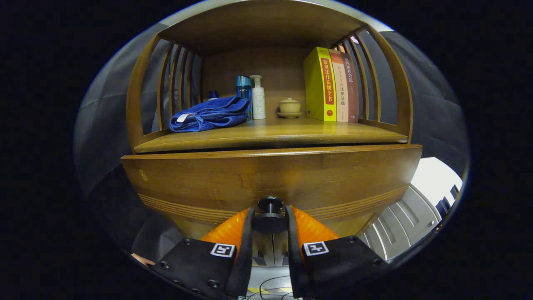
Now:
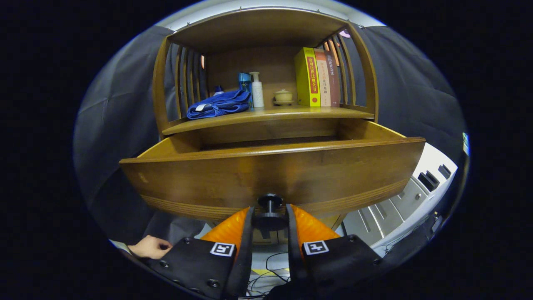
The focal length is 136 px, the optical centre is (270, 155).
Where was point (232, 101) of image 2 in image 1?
[224, 110]
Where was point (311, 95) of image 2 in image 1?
[326, 106]
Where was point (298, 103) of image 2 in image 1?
[306, 115]
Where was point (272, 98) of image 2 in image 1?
[276, 108]
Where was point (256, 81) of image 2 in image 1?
[258, 86]
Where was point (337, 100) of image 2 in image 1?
[355, 114]
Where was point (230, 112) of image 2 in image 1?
[219, 126]
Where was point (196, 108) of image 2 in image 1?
[178, 118]
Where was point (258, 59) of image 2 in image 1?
[262, 61]
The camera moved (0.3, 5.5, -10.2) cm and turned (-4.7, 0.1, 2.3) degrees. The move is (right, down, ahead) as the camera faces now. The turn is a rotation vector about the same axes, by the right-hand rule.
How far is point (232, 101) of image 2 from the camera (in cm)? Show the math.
Match in image 1: (224, 110)
Lens distortion: too large to triangulate
Depth by eye ≈ 36.5 cm
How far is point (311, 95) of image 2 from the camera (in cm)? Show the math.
Match in image 1: (326, 106)
Lens distortion: too large to triangulate
Depth by eye ≈ 43.1 cm
